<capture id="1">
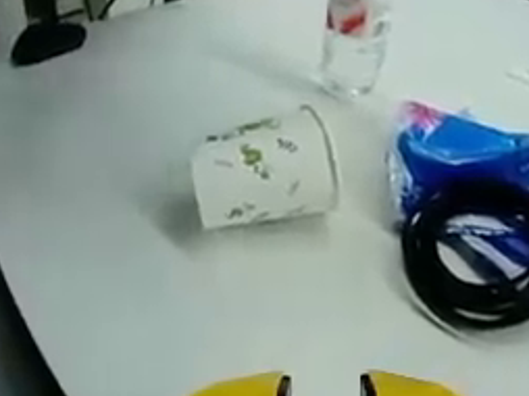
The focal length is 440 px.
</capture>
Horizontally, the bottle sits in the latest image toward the right.
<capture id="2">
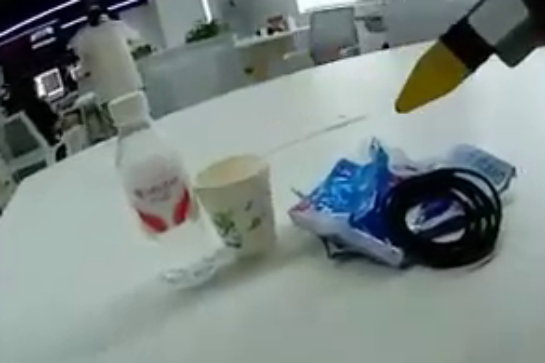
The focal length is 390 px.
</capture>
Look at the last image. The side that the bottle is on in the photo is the left.
